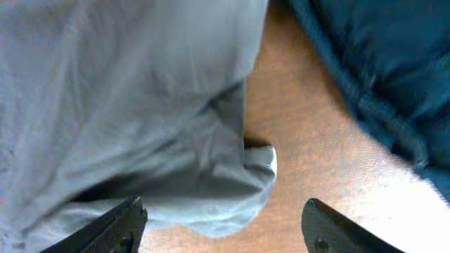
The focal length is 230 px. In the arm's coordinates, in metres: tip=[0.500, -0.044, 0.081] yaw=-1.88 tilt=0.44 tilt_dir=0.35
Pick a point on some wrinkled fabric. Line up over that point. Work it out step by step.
Wrinkled fabric: pixel (124, 70)
Spot straight below the gripper: (254, 161)
Gap right in the image ≈ -0.115 m
Gap up in the image ≈ 0.074 m
Image right, in the arm's axes = (cos(yaw), sin(yaw)) = (cos(-1.88), sin(-1.88)) = (-0.304, -0.953)
Image up, in the arm's axes = (-sin(yaw), cos(yaw)) = (0.953, -0.304)
Move = gap right × image right + gap up × image up = -0.115 × (-0.304, -0.953) + 0.074 × (0.953, -0.304) = (0.105, 0.087) m
Target = tip + move = (0.500, -0.044) + (0.105, 0.087) = (0.605, 0.043) m
Distance to move = √(0.105² + 0.087²) = 0.136 m
Lined up before the move (within 0.02 m)? 0.136 ≥ 0.02, so no
